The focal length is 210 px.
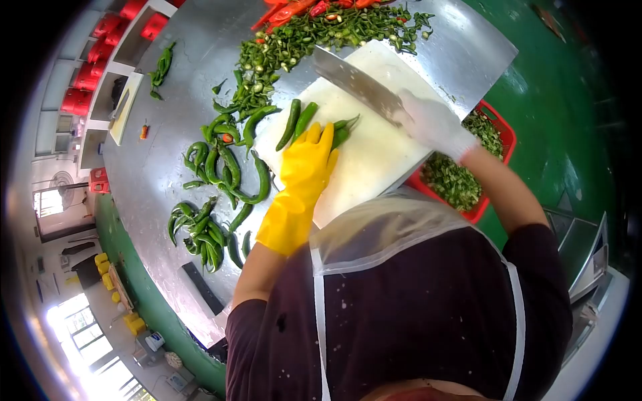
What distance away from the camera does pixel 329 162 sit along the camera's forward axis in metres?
0.410

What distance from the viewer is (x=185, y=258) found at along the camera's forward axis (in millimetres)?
644

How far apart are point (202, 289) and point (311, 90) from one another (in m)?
0.743

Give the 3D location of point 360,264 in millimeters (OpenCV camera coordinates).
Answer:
(36, 58, 209)

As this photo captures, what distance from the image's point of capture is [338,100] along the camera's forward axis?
1.437 feet

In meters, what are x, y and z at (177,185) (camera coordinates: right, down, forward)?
(-0.547, -0.087, 0.607)

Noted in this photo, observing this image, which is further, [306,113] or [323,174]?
[306,113]

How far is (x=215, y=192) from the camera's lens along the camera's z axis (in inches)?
22.29

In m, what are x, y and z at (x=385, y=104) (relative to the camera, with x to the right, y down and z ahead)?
(0.106, -0.188, 0.323)

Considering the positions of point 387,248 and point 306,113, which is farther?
point 306,113

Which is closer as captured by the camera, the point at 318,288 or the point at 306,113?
the point at 318,288

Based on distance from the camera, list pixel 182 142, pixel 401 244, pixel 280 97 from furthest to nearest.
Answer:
1. pixel 182 142
2. pixel 280 97
3. pixel 401 244

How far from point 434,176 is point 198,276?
1.094 metres

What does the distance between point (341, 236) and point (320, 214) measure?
24.3cm

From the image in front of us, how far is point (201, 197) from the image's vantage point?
58.3 centimetres

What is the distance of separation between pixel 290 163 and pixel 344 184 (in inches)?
5.52

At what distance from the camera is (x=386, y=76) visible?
0.389 metres

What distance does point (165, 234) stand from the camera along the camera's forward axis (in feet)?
2.178

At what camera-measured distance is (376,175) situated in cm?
44.7

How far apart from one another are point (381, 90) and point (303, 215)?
26.0cm

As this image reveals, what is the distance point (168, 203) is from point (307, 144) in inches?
25.21

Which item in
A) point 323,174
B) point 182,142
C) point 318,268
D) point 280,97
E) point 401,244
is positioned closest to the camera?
point 401,244

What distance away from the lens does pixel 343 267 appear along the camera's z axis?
21.4 centimetres
